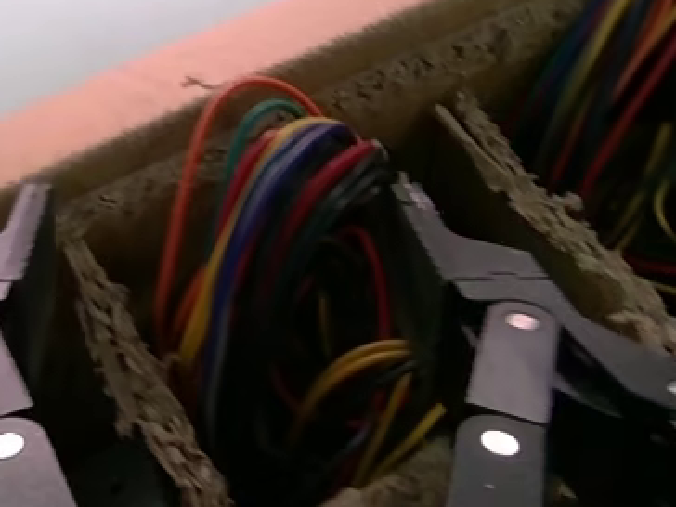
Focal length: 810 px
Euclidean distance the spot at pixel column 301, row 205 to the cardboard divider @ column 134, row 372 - 4.7 centimeters
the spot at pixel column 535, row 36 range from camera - 20.5 centimeters
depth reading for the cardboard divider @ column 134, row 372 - 15.9 centimeters
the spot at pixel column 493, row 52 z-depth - 20.3 centimeters
